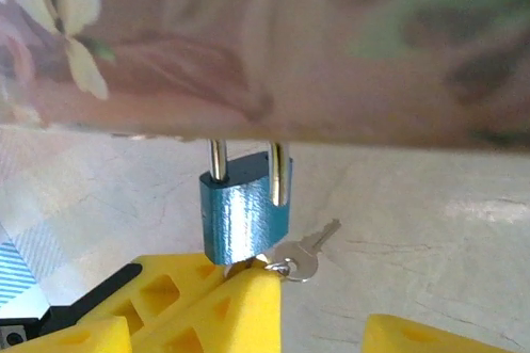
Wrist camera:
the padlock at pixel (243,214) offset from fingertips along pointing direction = 1.9 cm
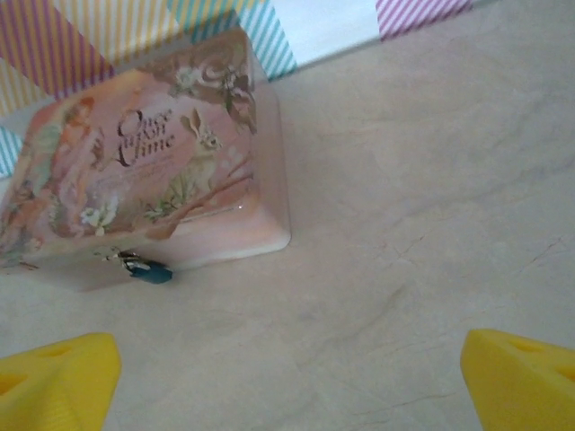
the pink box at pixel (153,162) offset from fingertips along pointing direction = 19.1 cm
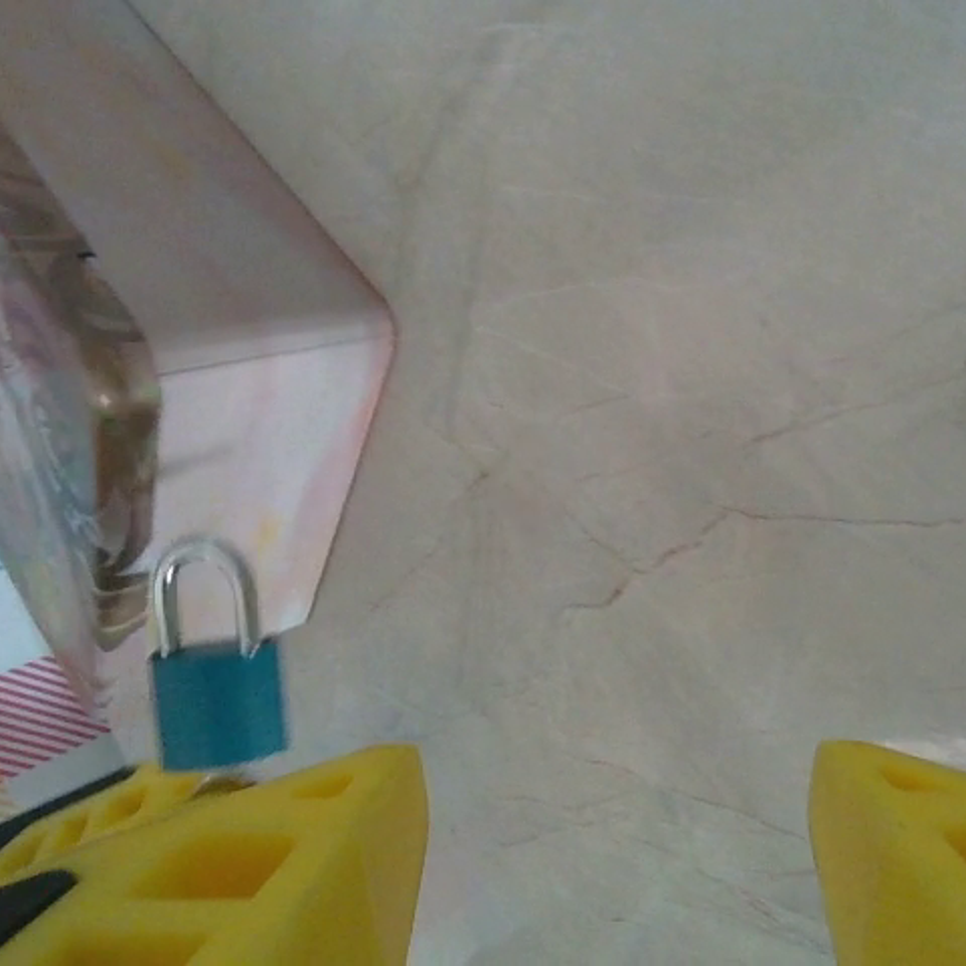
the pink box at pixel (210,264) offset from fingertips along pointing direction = 14.9 cm
